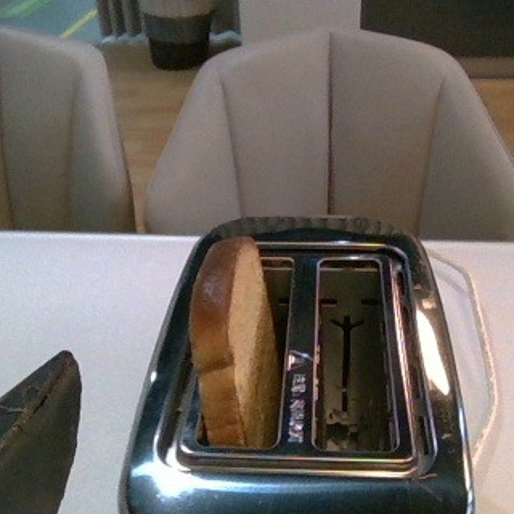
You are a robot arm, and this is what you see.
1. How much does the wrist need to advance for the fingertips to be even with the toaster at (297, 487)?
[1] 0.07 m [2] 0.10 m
2
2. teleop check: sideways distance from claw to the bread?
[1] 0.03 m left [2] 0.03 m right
1
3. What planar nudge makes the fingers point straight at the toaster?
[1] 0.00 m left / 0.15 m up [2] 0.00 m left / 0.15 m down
2
